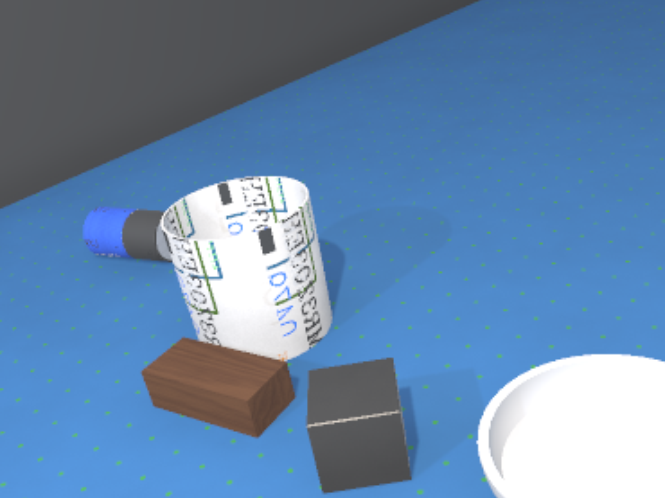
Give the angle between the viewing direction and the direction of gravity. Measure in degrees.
About 63°

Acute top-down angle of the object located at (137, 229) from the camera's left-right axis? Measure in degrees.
About 27°

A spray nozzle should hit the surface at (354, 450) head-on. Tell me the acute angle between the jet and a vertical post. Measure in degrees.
About 90°

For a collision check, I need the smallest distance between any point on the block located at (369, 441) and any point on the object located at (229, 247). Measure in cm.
About 6 cm

